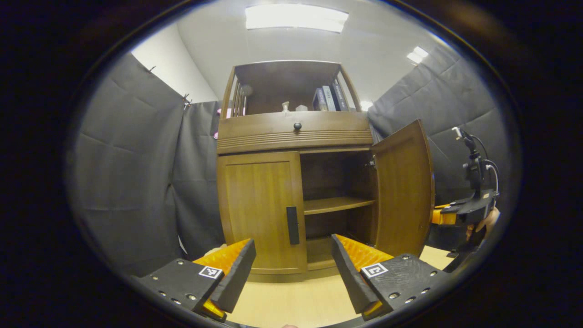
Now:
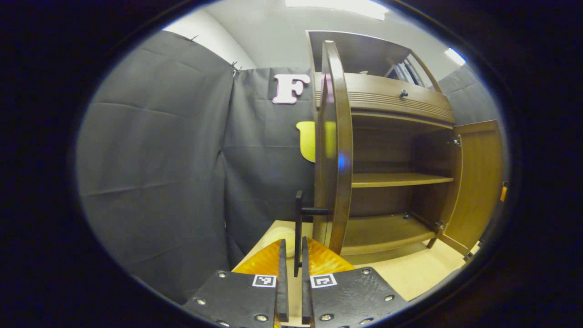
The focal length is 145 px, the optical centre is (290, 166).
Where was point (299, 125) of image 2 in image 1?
hidden
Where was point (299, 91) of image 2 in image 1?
hidden
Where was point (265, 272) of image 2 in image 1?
on the gripper
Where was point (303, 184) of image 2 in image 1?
hidden
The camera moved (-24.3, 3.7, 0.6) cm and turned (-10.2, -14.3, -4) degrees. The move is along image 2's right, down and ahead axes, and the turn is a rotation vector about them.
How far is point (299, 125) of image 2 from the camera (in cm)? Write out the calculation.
Same point in image 1: hidden, so can't triangulate
Estimated depth ≈ 92.8 cm
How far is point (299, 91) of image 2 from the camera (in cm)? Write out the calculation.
Same point in image 1: hidden, so can't triangulate
Estimated depth ≈ 101.0 cm
